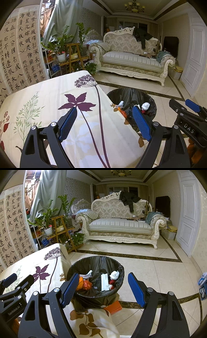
The straight-line distance between the counter seen at x=51, y=97 and pixel x=63, y=91 is 6.1 centimeters.
From the camera's viewpoint, the closer of the counter seen at x=51, y=97 and pixel x=60, y=123 is pixel x=60, y=123.
The estimated depth of pixel x=63, y=91 from the camera is 32.7 centimeters.
